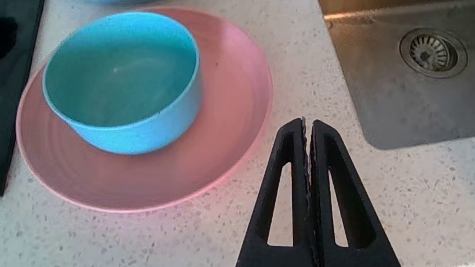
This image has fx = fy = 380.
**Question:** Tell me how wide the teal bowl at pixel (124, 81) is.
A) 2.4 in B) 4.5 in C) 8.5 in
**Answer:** B

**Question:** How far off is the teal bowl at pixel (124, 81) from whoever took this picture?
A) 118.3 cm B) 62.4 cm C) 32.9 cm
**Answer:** C

